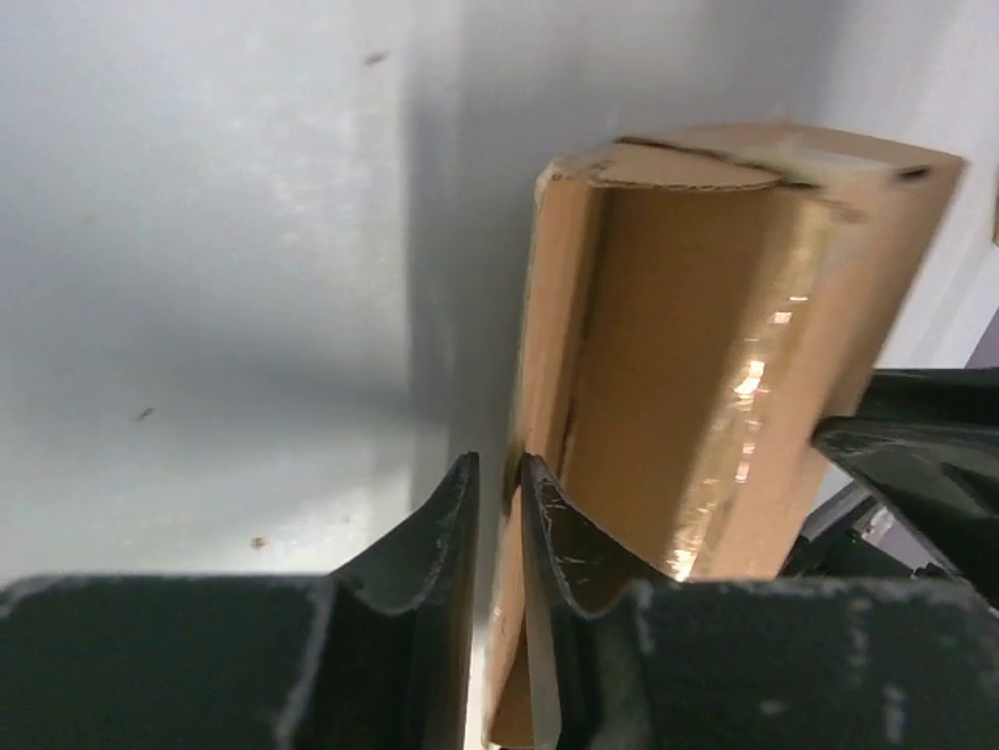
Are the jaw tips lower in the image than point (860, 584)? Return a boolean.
False
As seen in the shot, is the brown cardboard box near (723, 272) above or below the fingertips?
Above
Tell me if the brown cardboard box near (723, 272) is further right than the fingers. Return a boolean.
True
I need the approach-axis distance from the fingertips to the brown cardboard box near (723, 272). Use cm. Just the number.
2.5
